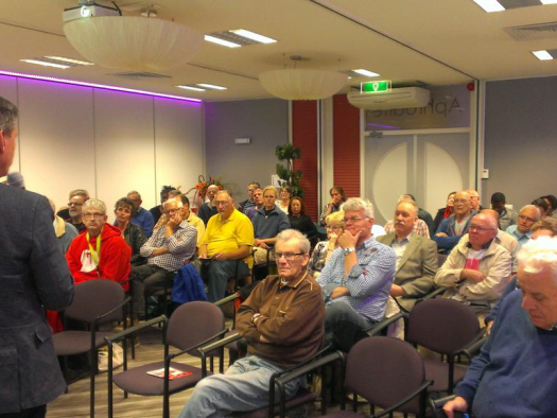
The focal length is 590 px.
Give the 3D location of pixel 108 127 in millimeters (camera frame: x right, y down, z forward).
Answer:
(-3010, -1442, 10565)

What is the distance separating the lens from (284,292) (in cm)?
330

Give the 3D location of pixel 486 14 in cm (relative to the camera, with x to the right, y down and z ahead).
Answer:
(187, -175, 520)

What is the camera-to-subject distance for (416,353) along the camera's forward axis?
2683mm

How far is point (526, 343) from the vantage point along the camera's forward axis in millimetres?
1995

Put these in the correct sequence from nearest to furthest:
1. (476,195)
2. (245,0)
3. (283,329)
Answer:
1. (283,329)
2. (245,0)
3. (476,195)

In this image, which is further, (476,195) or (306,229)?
(306,229)

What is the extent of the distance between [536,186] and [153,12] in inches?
261

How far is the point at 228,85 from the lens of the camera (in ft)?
33.0

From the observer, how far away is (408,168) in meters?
10.6

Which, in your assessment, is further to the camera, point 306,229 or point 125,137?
point 125,137

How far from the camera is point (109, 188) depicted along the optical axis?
34.9 feet

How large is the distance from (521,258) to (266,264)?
5.06 meters

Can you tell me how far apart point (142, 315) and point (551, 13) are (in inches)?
196

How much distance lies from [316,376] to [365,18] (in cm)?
330

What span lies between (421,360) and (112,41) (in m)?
3.28

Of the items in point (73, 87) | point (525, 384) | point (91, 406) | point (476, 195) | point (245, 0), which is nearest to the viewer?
point (525, 384)

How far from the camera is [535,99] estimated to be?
29.7 ft

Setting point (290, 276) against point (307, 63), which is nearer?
point (290, 276)

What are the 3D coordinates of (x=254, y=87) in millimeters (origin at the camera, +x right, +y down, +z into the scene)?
(-424, -2129, 10316)

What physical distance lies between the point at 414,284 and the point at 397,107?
20.4ft

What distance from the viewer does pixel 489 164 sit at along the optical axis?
9550 millimetres

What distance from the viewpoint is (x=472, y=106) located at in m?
9.67
